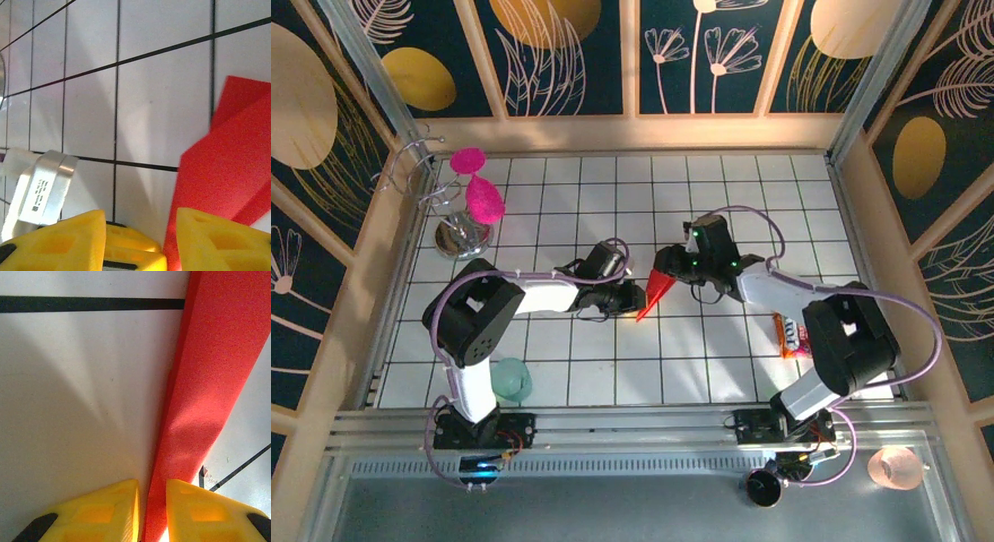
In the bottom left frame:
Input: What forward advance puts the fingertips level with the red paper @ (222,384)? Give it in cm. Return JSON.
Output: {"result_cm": 3.1}
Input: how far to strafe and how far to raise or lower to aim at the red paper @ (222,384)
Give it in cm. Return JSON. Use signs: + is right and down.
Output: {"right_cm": 3.4, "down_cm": -3.5}
